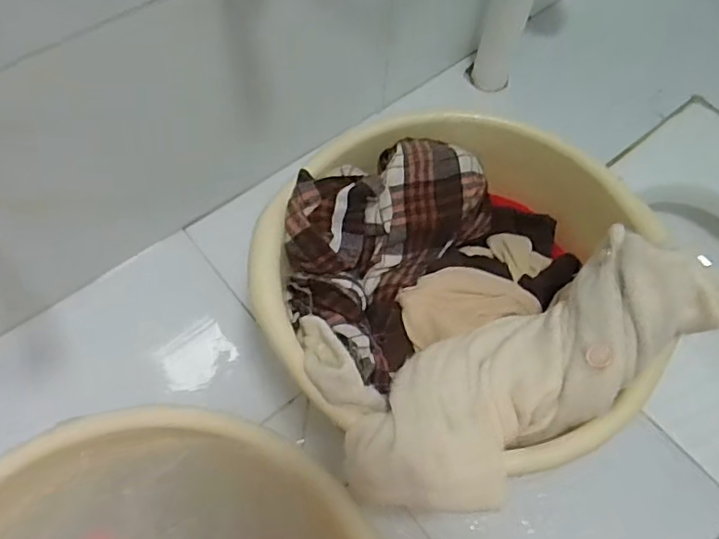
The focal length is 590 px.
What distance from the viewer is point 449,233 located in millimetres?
529

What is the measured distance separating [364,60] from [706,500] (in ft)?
1.940

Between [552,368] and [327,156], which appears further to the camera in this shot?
[327,156]

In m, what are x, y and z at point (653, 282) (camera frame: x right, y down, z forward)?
(0.204, 0.009, 0.408)

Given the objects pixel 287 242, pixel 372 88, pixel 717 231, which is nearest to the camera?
pixel 287 242

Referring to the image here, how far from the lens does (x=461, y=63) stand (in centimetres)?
82.5

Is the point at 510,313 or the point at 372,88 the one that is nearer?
the point at 510,313

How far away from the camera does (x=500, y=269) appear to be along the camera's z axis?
55.6cm

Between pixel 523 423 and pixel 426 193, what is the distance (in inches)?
8.21

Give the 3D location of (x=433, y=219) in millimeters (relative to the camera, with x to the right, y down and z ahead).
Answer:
(65, -44, 515)

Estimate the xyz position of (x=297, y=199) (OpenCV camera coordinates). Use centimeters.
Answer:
(-5.2, -5.9, 49.2)

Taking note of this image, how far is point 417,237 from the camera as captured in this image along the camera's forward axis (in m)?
0.514

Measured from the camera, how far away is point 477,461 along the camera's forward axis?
39.4 centimetres

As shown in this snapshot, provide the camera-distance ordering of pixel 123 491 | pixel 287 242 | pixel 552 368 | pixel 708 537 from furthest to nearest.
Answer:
1. pixel 708 537
2. pixel 287 242
3. pixel 552 368
4. pixel 123 491

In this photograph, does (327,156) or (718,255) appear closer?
(327,156)

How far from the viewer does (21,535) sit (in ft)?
1.326

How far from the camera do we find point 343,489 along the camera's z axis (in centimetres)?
40.5

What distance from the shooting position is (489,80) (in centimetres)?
81.8

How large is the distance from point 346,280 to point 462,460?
0.175 m

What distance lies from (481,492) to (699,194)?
0.643 meters

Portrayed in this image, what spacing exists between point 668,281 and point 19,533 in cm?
47.9

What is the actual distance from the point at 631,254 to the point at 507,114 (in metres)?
0.479

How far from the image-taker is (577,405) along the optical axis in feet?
1.418
